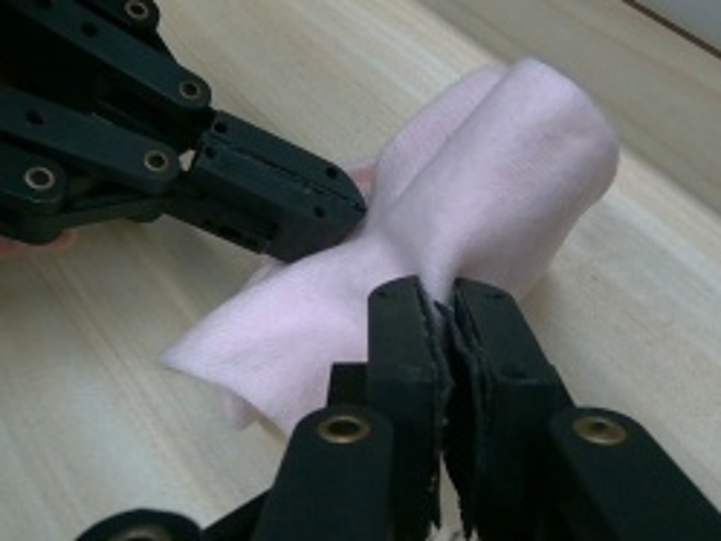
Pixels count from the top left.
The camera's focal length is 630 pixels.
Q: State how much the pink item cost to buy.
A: Can't tell from a photo.
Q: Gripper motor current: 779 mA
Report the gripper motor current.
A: 779 mA
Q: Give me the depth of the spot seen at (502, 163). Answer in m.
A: 0.092
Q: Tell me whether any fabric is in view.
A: Yes, there is.
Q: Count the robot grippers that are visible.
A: There are two robot grippers visible.
